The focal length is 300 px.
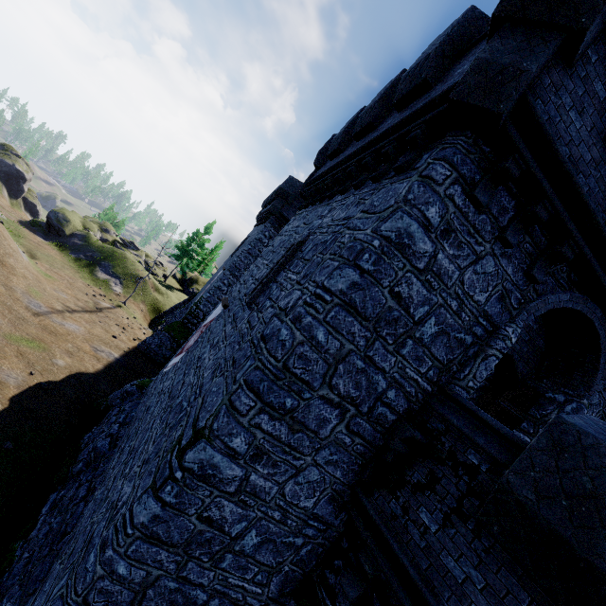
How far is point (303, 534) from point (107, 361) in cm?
1693

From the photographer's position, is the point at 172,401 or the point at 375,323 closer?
the point at 375,323

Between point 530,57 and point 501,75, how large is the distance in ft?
1.30

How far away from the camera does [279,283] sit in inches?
296

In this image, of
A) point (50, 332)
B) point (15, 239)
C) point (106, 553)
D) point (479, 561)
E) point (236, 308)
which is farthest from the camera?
point (15, 239)

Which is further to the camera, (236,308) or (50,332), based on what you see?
(50,332)

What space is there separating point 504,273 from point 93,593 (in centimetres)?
887

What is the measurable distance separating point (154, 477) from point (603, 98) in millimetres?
9686

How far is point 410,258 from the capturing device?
5082 mm

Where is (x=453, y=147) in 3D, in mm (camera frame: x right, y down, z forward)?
(2494, -2588, 5035)

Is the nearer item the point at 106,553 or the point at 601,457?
the point at 601,457

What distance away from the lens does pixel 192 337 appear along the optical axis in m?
12.4

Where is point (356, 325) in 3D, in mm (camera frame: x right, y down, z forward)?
(897, 373, 5078)

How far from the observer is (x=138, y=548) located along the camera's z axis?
489 centimetres

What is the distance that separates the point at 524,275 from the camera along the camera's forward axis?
18.9 feet

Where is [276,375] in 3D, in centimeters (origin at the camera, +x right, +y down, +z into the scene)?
(-44, 118, 494)

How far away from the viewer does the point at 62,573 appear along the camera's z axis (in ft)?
18.4

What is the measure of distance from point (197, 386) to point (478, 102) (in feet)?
24.7

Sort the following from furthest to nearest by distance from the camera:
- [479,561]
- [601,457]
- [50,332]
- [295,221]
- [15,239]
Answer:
1. [15,239]
2. [50,332]
3. [295,221]
4. [479,561]
5. [601,457]

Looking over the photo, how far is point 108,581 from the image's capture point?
4879 millimetres

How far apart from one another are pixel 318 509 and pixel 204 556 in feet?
6.91

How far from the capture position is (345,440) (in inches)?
216

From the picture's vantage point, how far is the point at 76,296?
76.0 ft
